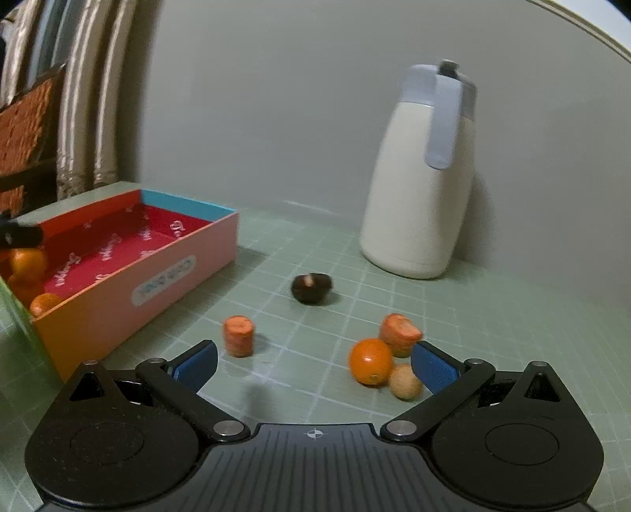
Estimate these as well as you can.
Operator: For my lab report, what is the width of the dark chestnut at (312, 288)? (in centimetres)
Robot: 3.8
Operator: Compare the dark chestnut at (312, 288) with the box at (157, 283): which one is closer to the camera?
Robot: box
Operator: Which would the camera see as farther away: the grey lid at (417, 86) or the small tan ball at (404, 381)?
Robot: grey lid
